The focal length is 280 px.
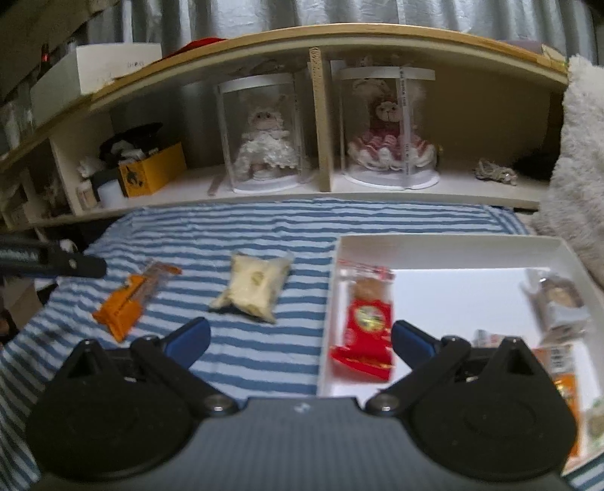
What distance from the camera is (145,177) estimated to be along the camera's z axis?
23.36 inches

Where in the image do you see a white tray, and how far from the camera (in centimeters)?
[446,246], 30.3 centimeters

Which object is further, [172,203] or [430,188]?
[172,203]

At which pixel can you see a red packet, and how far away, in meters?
(368,325), 0.244 meters

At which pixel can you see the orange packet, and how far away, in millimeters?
(130, 300), 291 millimeters

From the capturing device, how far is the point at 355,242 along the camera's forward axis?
0.318 m

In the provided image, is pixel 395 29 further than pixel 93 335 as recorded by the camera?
Yes

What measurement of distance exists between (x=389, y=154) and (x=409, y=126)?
6.7 centimetres

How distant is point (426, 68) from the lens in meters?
0.380

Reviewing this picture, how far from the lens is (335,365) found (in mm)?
240

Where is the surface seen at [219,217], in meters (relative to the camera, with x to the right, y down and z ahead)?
(-0.143, -0.065, 0.466)

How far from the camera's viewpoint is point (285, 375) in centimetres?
24.5

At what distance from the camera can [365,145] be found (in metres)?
0.498

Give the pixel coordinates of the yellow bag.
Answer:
[255,287]

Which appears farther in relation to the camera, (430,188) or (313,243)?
(430,188)

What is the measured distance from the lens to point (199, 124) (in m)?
0.731

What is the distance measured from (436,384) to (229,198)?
1.672 ft

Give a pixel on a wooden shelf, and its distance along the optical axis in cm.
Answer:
(321, 132), 42.6 cm

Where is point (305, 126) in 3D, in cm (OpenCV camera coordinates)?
(0.7, -25.0, 50.5)

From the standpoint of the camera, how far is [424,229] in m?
0.390

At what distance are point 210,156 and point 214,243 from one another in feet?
1.610

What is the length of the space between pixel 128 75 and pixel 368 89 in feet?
1.542

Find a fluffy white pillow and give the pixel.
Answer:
[578,170]
